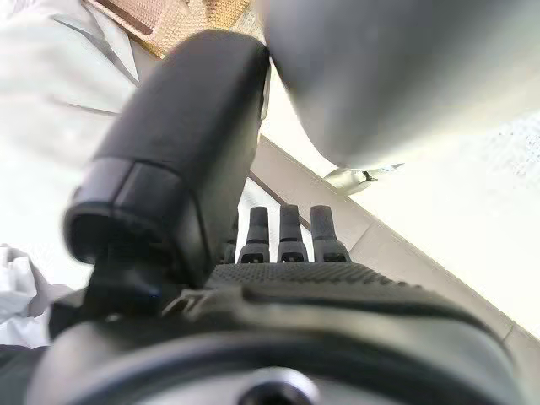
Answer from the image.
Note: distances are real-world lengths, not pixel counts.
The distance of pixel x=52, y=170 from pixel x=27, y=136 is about 5.2 centimetres.
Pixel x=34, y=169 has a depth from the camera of 32.2 centimetres.
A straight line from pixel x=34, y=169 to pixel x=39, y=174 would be 0.9 centimetres long.
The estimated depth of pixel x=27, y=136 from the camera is 32.0 centimetres.
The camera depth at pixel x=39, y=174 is 32.2 centimetres.
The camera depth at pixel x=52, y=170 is 32.4 centimetres.
